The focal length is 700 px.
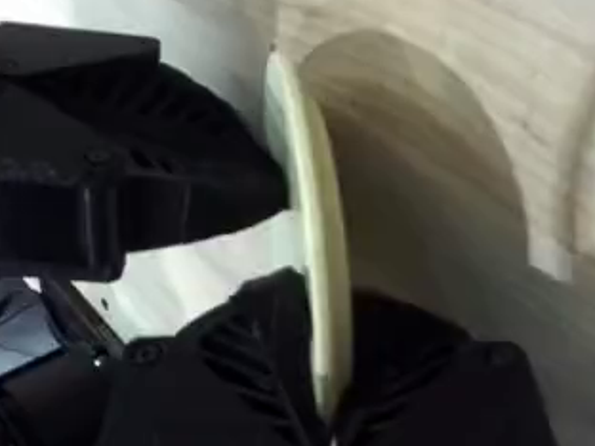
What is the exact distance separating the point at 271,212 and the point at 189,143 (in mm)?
32

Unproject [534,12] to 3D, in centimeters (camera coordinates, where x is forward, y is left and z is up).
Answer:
(14.9, -5.1, 4.5)

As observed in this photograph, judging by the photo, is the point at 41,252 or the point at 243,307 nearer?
the point at 243,307

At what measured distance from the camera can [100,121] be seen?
0.206 metres

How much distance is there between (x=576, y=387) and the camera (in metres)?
0.175

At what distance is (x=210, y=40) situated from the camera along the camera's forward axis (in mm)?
245

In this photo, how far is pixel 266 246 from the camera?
0.873 feet

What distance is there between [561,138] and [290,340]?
0.075 meters

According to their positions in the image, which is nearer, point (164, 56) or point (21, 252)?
point (21, 252)

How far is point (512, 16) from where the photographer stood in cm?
15.3

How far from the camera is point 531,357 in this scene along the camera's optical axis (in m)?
0.183

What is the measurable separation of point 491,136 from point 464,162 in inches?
0.46

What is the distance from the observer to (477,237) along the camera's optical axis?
0.183 m

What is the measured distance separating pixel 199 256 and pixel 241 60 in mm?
108

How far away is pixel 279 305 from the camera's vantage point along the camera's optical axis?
0.163 metres

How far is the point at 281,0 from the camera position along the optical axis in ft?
0.686

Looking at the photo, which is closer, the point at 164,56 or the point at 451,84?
the point at 451,84

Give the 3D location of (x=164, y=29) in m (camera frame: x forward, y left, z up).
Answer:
(0.266, 0.049, 0.072)

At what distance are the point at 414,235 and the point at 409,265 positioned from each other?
1.2 centimetres

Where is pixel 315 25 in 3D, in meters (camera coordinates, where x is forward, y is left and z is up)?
(0.202, -0.005, 0.056)

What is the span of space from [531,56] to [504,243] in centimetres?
4.8

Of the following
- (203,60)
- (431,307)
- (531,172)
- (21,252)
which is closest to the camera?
(531,172)

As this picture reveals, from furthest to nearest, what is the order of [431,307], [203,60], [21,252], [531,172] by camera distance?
1. [203,60]
2. [431,307]
3. [21,252]
4. [531,172]
